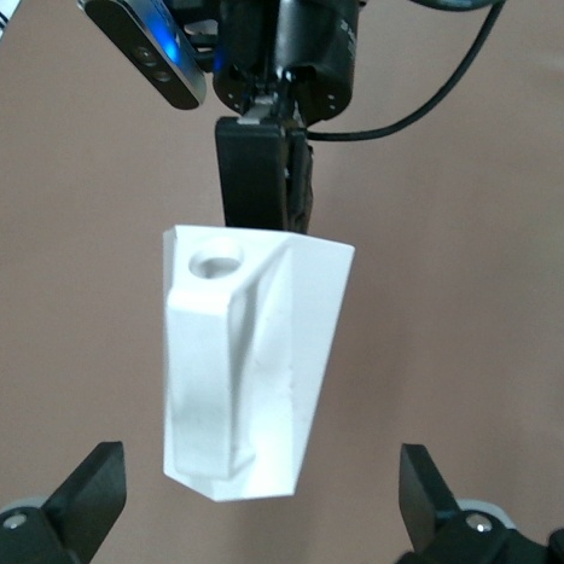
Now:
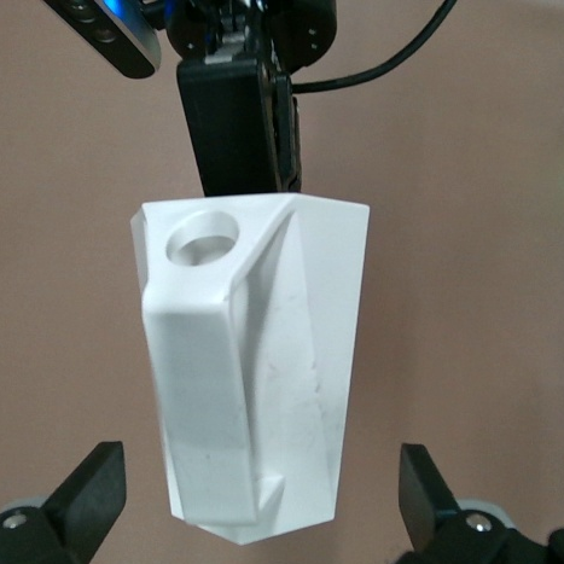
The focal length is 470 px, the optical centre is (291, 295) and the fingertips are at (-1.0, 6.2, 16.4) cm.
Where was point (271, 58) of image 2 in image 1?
[293, 116]
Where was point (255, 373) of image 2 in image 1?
[243, 365]
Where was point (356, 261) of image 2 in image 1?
[336, 291]
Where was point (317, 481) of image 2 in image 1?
[282, 459]
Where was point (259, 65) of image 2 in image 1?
[279, 129]
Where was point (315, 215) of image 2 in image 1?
[306, 251]
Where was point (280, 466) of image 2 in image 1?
[254, 441]
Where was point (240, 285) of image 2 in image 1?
[240, 297]
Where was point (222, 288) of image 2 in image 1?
[226, 297]
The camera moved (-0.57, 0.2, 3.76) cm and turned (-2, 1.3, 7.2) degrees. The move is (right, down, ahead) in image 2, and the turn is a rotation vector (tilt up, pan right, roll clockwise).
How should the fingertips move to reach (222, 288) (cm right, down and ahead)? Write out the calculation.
Match in image 1: (226, 297)
Lens distortion: small
With the camera's turn undone = (226, 297) rotated by (2, -1.3, -7.2) degrees = (215, 289)
Disparity in x = 215 - 222 = -7 px, too small to triangulate
Estimated depth ~ 15.1 cm
Right of the camera = (x - centre x) * depth / focal length = (222 - 291) * 15.1 / 470 = -2.2 cm
Down from the camera = (y - centre y) * depth / focal length = (288 - 295) * 15.1 / 470 = -0.2 cm
From the fingertips = (right, down, depth) - fingertips = (-2.2, -0.2, 15.1) - (-1.0, 6.2, 16.4) = (-1.2, -6.4, -1.3) cm
If I closed now, would that point be between the fingertips? no
